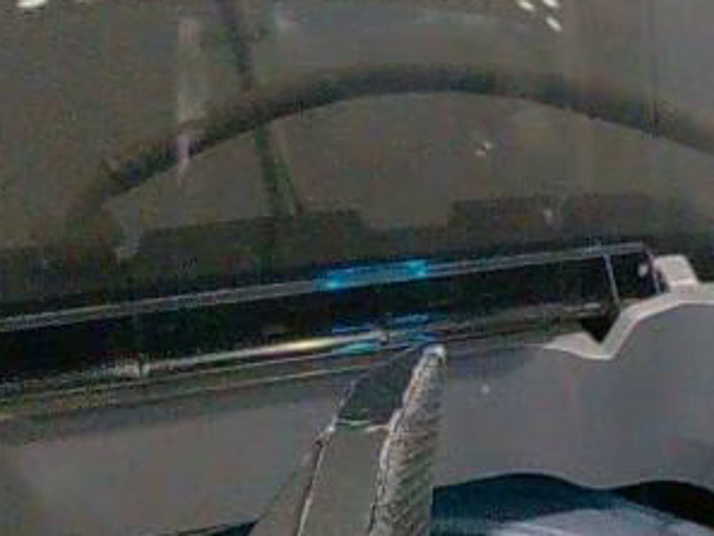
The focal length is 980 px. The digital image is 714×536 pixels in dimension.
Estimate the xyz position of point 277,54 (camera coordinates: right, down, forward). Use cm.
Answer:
(-2.9, -8.2, 38.0)

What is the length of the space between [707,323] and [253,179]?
0.193 metres

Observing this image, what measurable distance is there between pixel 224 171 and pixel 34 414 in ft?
0.377

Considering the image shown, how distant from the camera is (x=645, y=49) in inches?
15.37

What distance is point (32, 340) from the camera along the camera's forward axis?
383 millimetres

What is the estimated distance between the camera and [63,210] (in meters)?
0.391

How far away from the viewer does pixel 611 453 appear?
0.407 meters

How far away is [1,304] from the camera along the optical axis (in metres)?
0.398

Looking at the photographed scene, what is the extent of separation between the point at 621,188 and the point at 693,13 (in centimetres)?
7.9

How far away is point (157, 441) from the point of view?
0.386m

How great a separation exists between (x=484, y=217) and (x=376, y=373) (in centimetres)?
31.7

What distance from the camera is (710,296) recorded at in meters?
0.389

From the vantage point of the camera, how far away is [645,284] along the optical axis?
0.406 meters

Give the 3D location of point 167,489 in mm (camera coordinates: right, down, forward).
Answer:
(-72, 86, 394)

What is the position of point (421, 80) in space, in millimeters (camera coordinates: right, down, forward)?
(27, -75, 390)

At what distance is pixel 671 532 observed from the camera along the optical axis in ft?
1.387

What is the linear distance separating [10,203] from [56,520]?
0.122 metres

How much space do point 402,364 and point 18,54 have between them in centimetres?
30.5
